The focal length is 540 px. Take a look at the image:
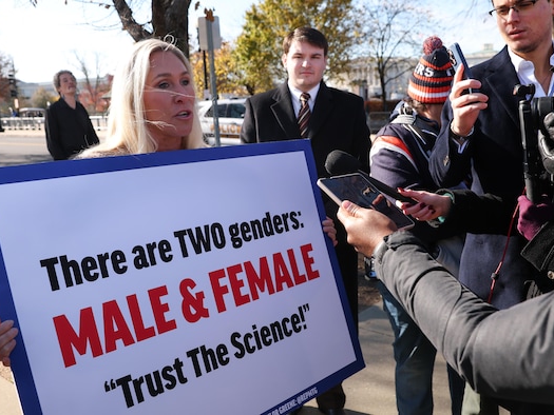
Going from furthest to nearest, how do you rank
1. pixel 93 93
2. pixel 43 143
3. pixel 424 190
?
pixel 93 93 > pixel 43 143 > pixel 424 190

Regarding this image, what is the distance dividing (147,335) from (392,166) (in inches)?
56.2

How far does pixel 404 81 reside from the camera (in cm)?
5144

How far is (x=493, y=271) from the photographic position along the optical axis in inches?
83.6

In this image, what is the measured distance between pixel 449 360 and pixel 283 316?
795mm

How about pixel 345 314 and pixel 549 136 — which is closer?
pixel 549 136

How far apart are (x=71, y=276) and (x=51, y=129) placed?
5210 mm

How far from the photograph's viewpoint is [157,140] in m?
2.23

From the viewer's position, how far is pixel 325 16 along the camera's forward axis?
89.7 ft

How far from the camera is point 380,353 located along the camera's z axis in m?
3.65

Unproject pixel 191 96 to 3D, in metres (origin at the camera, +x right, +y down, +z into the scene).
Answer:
(-0.36, -0.47, 2.27)

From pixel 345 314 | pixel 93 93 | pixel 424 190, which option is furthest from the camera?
pixel 93 93

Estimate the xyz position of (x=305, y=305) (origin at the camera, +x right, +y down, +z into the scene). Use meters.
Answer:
(0.10, 0.35, 1.89)

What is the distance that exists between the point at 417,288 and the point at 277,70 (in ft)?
103

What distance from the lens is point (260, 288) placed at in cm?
180

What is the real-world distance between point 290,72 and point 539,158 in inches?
87.6

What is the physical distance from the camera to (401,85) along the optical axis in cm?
4929

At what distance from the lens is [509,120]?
2.11 m

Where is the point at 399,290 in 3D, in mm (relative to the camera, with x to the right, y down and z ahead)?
(280, 190, 1213)

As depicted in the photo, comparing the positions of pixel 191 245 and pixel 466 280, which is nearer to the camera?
pixel 191 245

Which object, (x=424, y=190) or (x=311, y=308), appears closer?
(x=311, y=308)

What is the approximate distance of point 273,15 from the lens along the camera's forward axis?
2837cm

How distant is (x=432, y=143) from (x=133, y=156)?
151 centimetres
